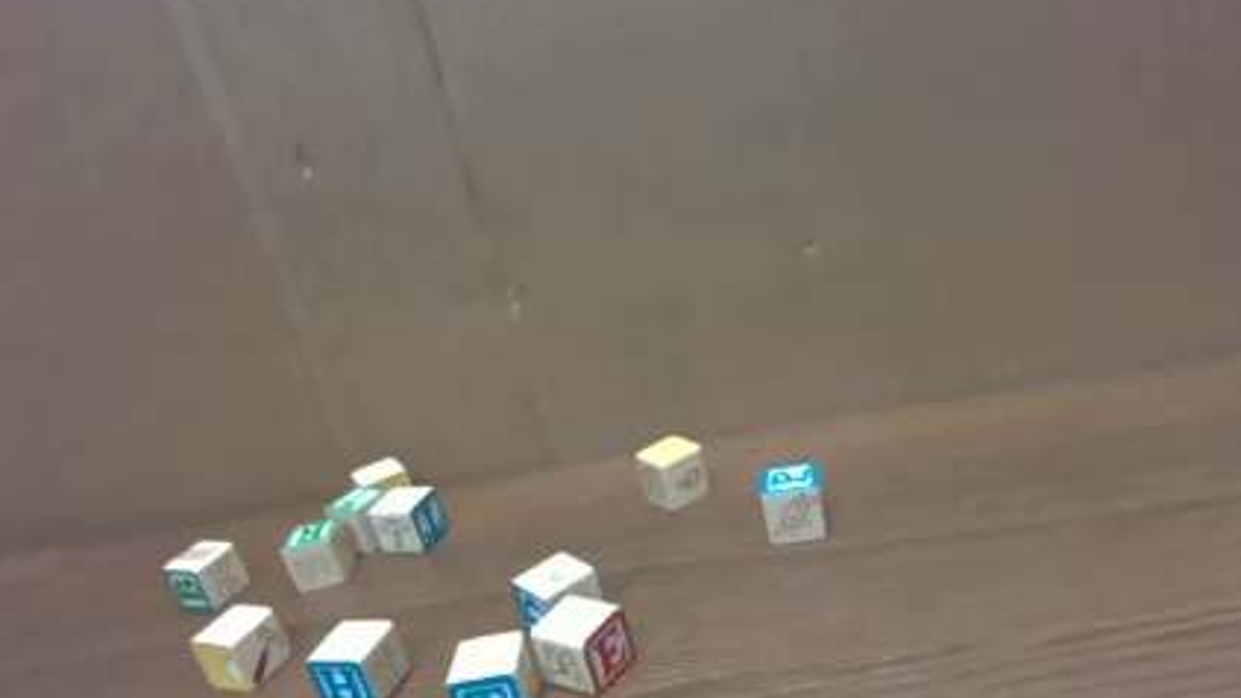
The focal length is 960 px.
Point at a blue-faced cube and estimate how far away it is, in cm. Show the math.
Position in the image: (494, 693)
Edge pixels: (447, 683), (538, 683)
Apparent size = 538 - 447 = 91 px
Physical size ≈ 3.7 cm
Distance = focal length · physical size / apparent size = 960 · 3.7 / 91 = 39.0 cm
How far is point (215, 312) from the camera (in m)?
0.631
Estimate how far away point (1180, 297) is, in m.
0.582
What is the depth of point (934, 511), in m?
0.495
